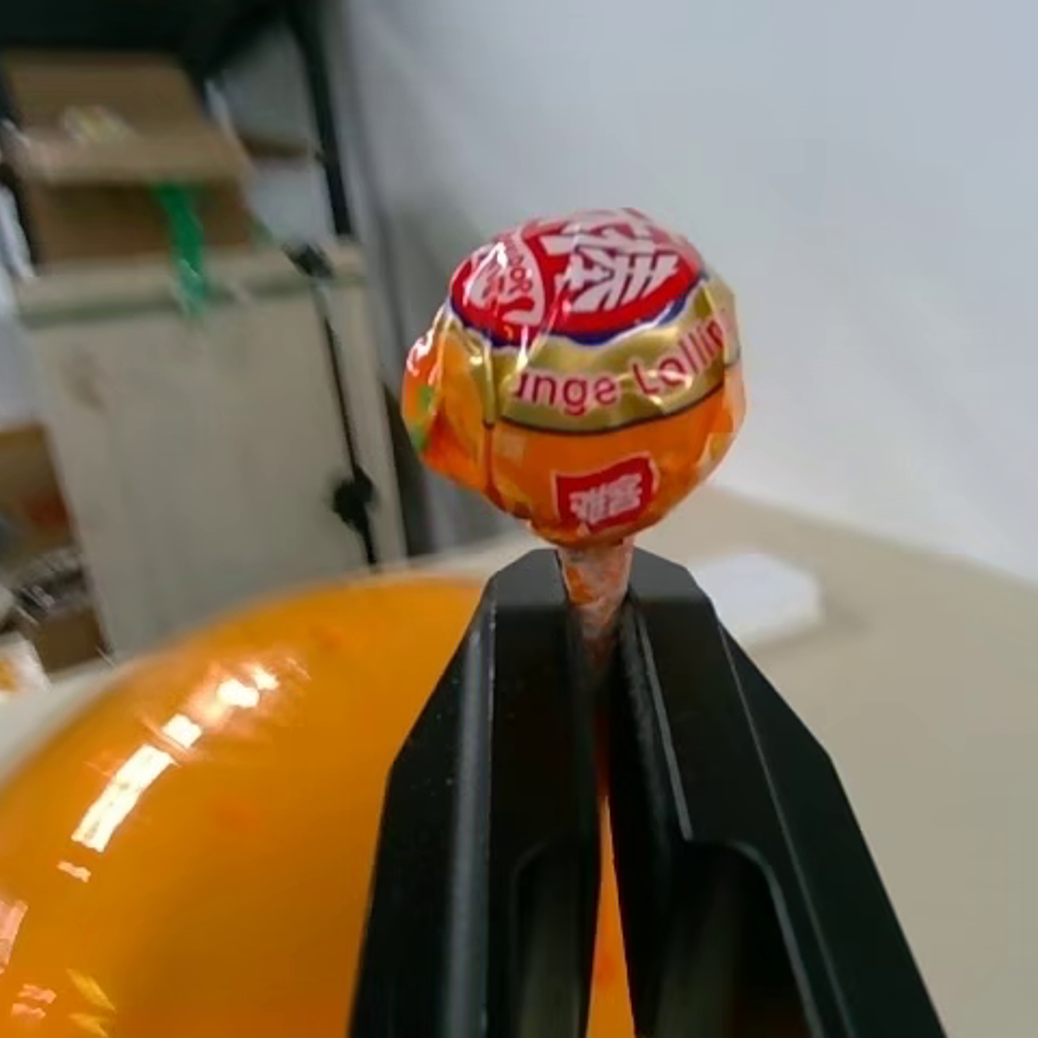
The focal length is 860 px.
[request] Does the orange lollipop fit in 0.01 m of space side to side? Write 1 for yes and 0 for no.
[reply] 0
